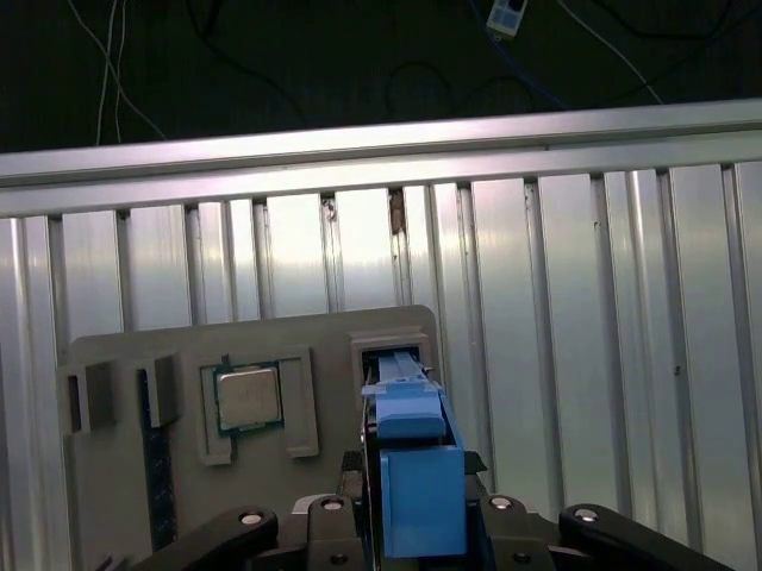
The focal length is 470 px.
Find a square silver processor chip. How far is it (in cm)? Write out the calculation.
Pixel: (247, 391)
Opposite edges: (218, 401), (279, 396)
Size in pixels = sqrt((279 - 218)**2 + (401 - 396)**2) = 61 px
Physical size ~ 3.2 cm
Distance = focal length * physical size / size in pixels = 470 * 3.2 / 61 = 24.7 cm
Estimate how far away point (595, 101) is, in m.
1.13
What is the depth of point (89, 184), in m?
0.27
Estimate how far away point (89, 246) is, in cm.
27.4
